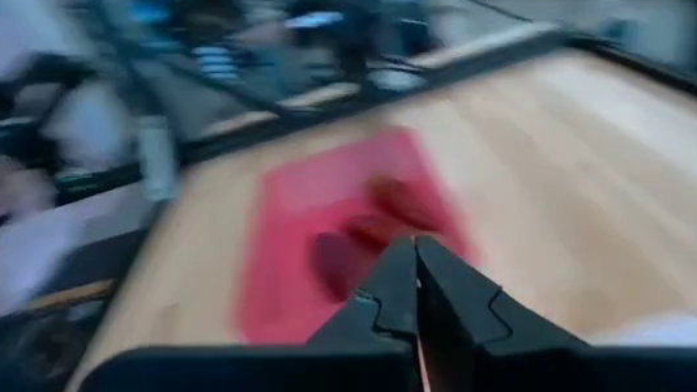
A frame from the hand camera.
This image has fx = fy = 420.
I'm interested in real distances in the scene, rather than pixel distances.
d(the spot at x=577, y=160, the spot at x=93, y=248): 658 millimetres
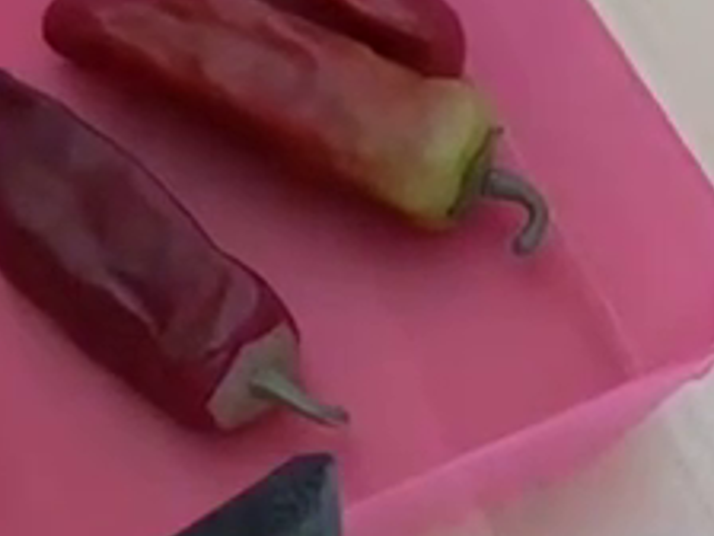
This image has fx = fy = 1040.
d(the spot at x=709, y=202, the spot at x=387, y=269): 93 millimetres
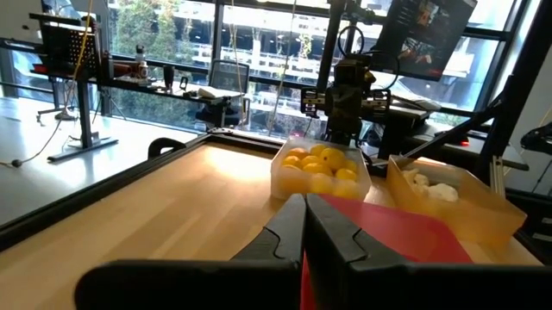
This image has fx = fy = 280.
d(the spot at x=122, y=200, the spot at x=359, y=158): 502 millimetres
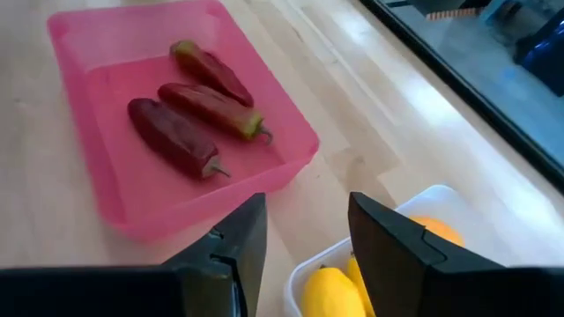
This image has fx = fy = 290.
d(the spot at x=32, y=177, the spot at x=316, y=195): 277 millimetres
